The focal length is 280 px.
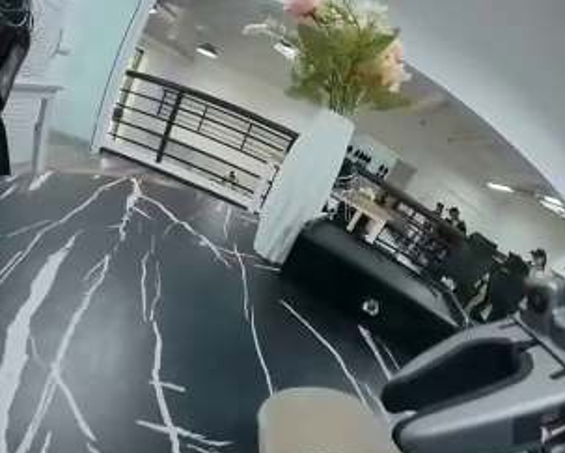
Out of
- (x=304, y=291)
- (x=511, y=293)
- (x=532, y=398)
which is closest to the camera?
(x=532, y=398)

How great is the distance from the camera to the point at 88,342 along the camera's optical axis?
0.529ft

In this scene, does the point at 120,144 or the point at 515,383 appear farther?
the point at 120,144

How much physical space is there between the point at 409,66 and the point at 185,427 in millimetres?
3384

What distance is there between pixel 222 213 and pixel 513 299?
104.75 inches

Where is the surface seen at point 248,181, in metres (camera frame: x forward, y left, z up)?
(3.516, 0.400, 0.539)

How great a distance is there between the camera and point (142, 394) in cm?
14.2

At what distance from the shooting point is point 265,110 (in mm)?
4081

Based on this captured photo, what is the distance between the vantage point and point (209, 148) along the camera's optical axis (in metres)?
3.50

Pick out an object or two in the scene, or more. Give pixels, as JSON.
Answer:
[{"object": "case", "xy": [308, 414]}]

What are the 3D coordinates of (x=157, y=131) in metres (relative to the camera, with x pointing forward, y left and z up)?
(3.356, 1.450, 1.163)

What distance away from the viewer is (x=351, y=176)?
7.045 ft

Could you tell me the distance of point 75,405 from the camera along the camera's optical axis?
0.12 m

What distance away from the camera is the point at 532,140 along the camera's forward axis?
8.354 feet

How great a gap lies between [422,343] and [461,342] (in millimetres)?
173

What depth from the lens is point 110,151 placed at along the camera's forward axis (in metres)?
3.18

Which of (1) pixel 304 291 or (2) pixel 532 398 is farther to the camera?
(1) pixel 304 291

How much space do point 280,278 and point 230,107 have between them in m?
3.24
